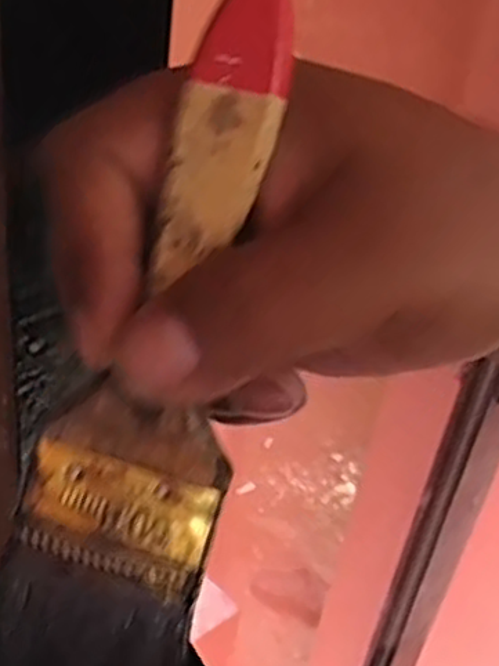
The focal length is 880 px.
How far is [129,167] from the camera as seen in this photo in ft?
0.579

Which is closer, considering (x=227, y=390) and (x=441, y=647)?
(x=227, y=390)

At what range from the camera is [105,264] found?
0.568 ft

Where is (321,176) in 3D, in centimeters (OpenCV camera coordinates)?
(1.4, -3.2, 18.4)

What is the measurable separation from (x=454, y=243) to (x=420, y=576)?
1.965ft

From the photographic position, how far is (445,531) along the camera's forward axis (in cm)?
72.0

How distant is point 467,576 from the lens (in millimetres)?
868

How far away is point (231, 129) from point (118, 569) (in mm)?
92

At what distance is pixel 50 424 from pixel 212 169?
0.062m

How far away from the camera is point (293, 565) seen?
208.0cm

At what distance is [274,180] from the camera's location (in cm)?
18.7

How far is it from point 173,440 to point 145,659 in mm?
48

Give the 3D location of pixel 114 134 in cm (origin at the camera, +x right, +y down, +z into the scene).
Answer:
(-2.7, -4.0, 17.6)

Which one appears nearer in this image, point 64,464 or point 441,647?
point 64,464

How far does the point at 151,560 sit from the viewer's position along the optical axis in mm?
180

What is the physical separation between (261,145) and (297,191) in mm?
15

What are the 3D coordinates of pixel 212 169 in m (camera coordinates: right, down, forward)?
(-0.008, -0.032, 0.173)

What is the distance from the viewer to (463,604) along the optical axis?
88.5 cm

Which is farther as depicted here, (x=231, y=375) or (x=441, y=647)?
(x=441, y=647)

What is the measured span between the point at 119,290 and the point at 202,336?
0.067ft

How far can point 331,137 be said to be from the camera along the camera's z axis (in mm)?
184
